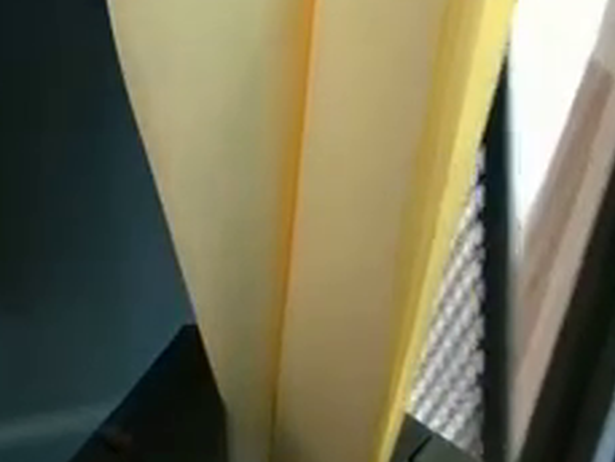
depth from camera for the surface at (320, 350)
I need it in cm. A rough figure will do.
8 cm.

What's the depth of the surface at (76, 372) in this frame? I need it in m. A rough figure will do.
0.15 m.

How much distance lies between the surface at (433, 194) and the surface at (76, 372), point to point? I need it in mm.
102 mm.

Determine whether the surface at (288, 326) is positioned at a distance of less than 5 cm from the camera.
Nope.

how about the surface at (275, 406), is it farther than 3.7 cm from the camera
Yep.

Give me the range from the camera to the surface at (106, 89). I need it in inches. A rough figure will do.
6 in.

